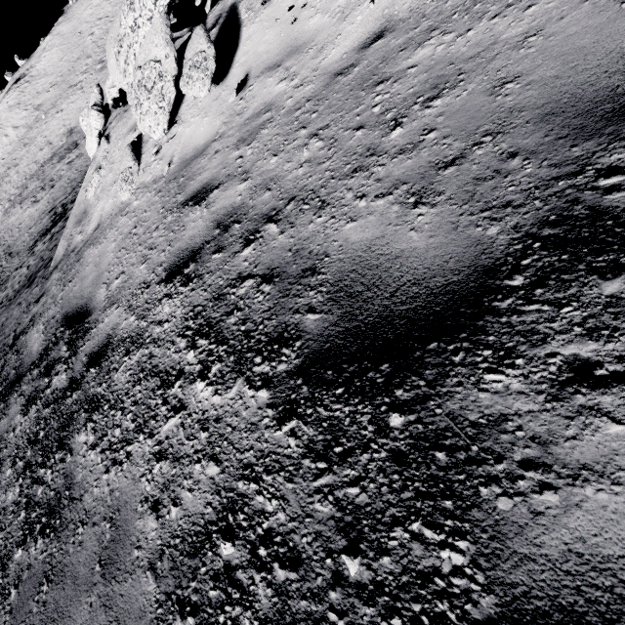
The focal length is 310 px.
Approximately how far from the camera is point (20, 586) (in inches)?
85.4

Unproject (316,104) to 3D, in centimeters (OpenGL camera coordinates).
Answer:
(4, 194, -292)

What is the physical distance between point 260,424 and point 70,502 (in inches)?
73.5

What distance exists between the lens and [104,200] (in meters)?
6.16

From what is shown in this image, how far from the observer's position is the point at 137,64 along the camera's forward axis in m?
5.09

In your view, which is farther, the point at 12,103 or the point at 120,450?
the point at 12,103

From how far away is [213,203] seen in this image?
3.17 meters

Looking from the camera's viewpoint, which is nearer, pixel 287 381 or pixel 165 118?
pixel 287 381

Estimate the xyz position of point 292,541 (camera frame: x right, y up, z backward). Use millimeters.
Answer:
(-79, -900, -1229)

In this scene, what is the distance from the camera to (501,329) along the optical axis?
117 centimetres

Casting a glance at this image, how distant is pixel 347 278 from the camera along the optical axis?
67.4 inches

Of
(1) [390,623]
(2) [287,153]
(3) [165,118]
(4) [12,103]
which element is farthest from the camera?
(4) [12,103]

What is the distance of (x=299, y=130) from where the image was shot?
113 inches

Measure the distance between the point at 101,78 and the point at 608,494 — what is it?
57.7 m

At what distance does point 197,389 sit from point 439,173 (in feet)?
6.27

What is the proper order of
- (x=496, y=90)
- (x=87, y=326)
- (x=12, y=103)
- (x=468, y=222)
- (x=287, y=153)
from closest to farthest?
(x=468, y=222)
(x=496, y=90)
(x=287, y=153)
(x=87, y=326)
(x=12, y=103)

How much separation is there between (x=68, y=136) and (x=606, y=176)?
53.5 m

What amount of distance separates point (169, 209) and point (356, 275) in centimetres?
309

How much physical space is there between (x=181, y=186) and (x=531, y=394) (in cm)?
423

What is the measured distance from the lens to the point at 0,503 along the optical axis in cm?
297

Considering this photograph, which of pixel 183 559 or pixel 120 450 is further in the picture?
pixel 120 450

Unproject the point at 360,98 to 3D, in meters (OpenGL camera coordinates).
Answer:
(0.39, 1.74, -2.54)

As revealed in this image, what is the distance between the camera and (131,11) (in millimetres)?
4965
